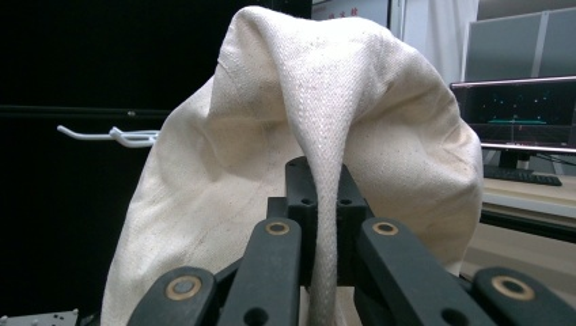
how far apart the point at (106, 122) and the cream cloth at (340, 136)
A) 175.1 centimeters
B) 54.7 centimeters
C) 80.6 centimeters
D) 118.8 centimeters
D

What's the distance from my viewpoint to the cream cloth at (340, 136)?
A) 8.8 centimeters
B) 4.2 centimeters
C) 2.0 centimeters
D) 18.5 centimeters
A

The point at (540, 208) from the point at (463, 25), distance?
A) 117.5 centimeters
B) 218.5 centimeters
A

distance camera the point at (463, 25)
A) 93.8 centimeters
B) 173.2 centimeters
B

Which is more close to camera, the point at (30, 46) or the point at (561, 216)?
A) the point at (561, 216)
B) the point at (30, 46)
B

